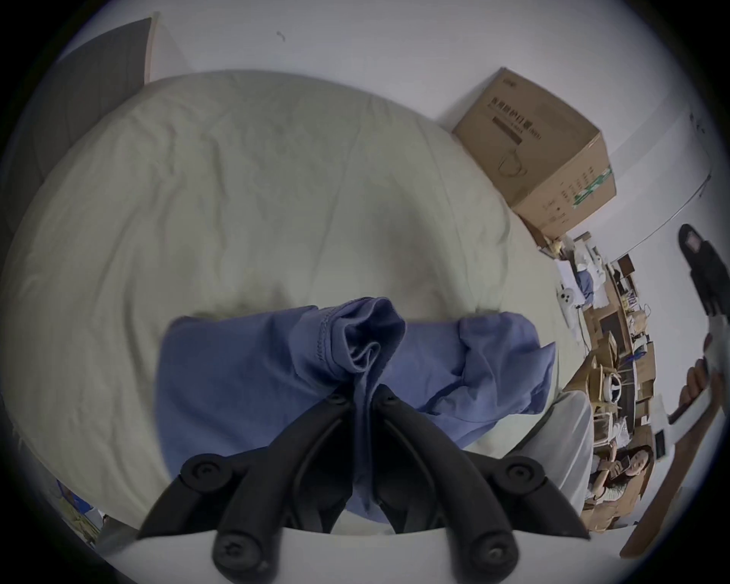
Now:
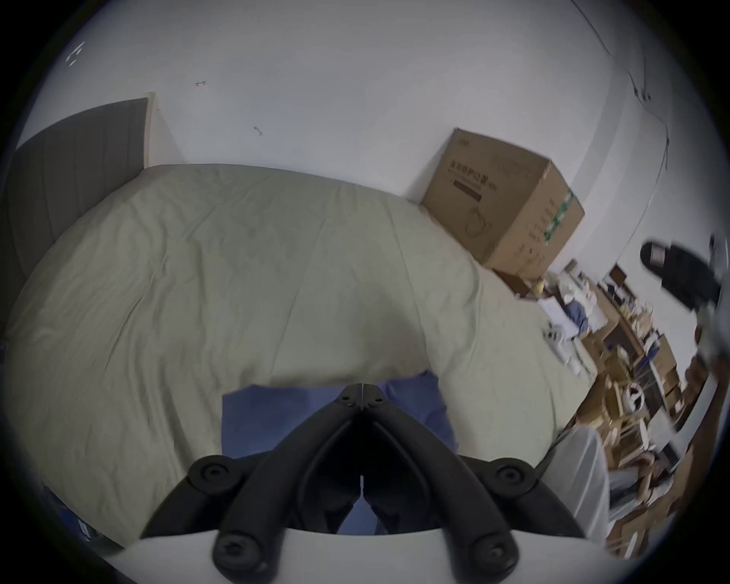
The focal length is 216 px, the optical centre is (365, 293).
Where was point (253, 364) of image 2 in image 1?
[289, 275]
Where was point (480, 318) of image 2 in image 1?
[510, 259]
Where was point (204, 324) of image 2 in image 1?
[224, 227]
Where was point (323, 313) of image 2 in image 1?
[367, 221]
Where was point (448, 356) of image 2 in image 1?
[485, 289]
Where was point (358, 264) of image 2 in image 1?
[399, 176]
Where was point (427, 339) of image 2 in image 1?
[467, 268]
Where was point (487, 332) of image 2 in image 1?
[515, 275]
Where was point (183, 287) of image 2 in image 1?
[195, 186]
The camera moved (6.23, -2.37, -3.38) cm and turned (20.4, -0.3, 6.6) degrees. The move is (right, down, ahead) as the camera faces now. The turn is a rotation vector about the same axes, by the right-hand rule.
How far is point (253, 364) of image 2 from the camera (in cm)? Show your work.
Same point in image 1: (289, 275)
Lens distortion: too large to triangulate
Depth by eye ≈ 22.5 cm
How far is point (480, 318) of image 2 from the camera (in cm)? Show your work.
Same point in image 1: (510, 259)
Lens distortion: too large to triangulate
Depth by eye ≈ 46.2 cm
